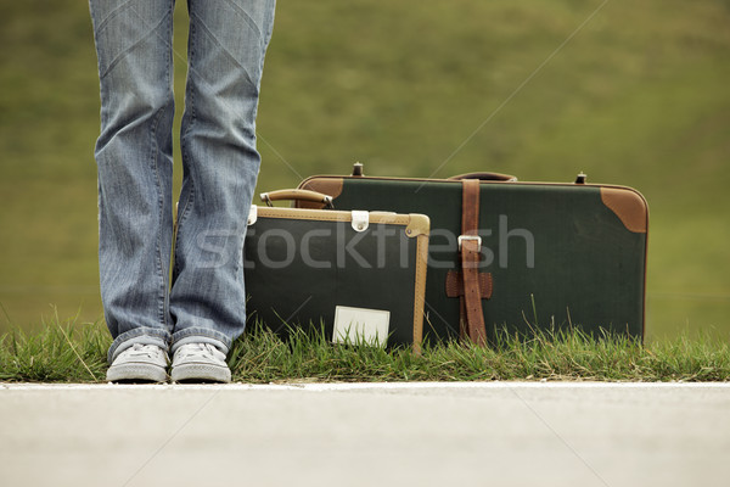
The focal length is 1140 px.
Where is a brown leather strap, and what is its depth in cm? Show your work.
Position in the image: (471, 261)
Edge pixels: (469, 179), (475, 342)
Span in the image = sqrt((475 - 469)^2 + (342 - 179)^2) = 163 px
Real span: about 32.2 cm
Depth = focal length * real span / span in the image = 1140 * 32.2 / 163 = 225.2 cm
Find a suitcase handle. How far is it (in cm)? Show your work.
Position in the image: (297, 196)
Edge pixels: (260, 195), (331, 199)
Span in the image = sqrt((331 - 260)^2 + (199 - 195)^2) = 71 px
Real span: about 13.8 cm
Depth = focal length * real span / span in the image = 1140 * 13.8 / 71 = 221.6 cm
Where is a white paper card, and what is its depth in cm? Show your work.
Position in the image: (360, 325)
Edge pixels: (335, 324), (388, 328)
Span in the image = sqrt((388 - 335)^2 + (328 - 324)^2) = 53 px
Real span: about 9.7 cm
Depth = focal length * real span / span in the image = 1140 * 9.7 / 53 = 208.6 cm
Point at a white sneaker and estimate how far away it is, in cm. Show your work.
Position in the image: (140, 364)
Edge pixels: (107, 370), (169, 360)
Span in the image = sqrt((169 - 107)^2 + (370 - 360)^2) = 63 px
Real span: about 9.7 cm
Depth = focal length * real span / span in the image = 1140 * 9.7 / 63 = 175.5 cm
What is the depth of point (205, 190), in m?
1.898
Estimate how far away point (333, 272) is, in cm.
209.8
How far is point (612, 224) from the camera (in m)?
2.326
